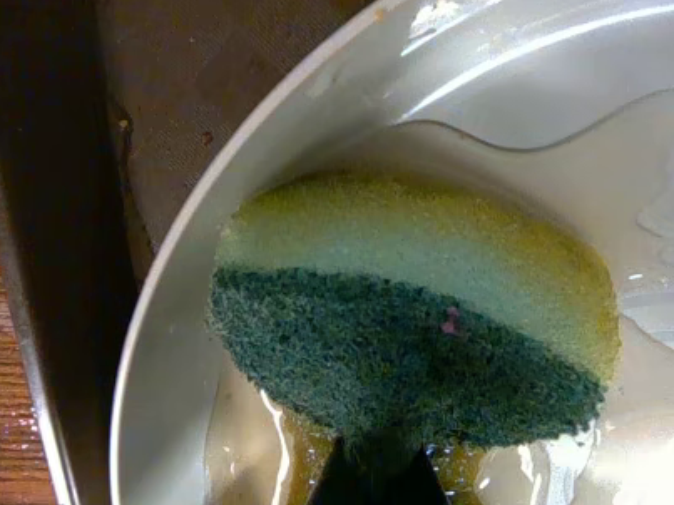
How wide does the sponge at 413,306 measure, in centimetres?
roughly 3.9cm
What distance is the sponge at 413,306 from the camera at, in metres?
roughly 0.074m
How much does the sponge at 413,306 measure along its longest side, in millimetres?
roughly 62mm
